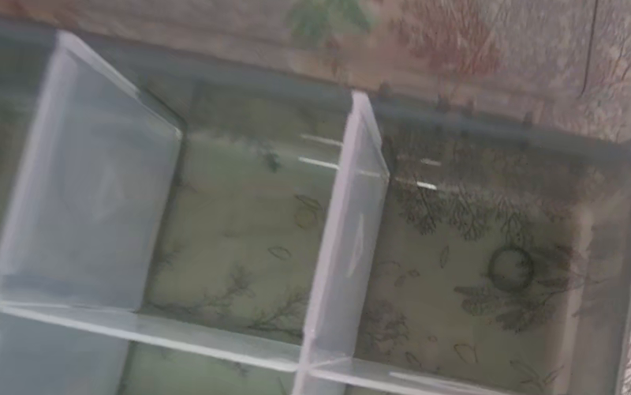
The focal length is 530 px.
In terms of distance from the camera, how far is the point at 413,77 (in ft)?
0.643

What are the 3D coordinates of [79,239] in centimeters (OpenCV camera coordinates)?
(-6.0, 1.2, 16.6)

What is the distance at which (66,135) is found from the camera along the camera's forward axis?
15.8 centimetres

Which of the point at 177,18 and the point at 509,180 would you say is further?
the point at 177,18

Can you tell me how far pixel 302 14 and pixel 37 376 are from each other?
13.7 cm

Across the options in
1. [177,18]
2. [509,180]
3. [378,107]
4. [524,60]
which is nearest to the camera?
[378,107]

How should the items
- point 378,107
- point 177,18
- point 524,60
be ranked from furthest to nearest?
point 177,18 → point 524,60 → point 378,107

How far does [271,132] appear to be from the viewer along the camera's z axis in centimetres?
19.5

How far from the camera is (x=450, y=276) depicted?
0.571 feet

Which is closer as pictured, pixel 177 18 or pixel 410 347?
pixel 410 347

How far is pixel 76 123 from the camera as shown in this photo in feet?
0.527

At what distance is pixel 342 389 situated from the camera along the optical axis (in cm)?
17.1

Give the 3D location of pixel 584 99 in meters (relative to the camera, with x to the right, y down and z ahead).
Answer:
(0.095, -0.034, 0.178)

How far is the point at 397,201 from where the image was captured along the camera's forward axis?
185 mm

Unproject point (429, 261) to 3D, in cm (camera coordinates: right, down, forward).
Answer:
(3.9, 2.0, 17.7)

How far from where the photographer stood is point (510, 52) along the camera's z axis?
7.45 inches

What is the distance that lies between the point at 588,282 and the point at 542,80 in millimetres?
70

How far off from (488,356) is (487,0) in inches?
4.74

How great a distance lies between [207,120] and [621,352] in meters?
0.147

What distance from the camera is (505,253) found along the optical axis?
0.561ft

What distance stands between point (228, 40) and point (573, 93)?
0.411ft

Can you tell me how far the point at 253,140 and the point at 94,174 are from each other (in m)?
0.052
